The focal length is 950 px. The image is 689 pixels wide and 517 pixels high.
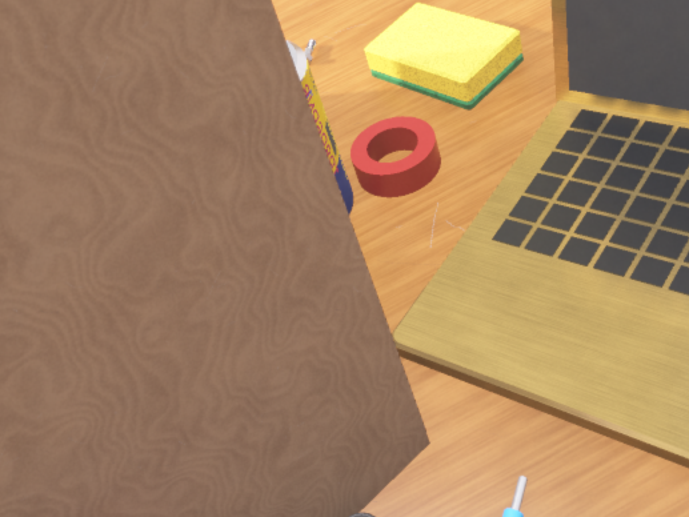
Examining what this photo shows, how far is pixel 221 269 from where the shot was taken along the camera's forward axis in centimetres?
31.3

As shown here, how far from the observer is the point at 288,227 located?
0.326m

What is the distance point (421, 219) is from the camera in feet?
1.828

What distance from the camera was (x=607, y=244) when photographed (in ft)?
1.617

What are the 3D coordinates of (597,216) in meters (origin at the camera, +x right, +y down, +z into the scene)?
(0.133, -0.022, 0.506)

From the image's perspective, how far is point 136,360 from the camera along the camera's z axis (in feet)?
1.001

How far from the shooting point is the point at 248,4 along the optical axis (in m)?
0.275

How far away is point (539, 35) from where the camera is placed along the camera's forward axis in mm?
647

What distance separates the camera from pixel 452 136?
60.0 cm

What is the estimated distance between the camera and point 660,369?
0.436 metres

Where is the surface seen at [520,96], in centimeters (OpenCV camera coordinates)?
(11.2, -10.3, 60.9)

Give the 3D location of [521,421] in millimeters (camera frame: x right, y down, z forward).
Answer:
(83, 77, 449)
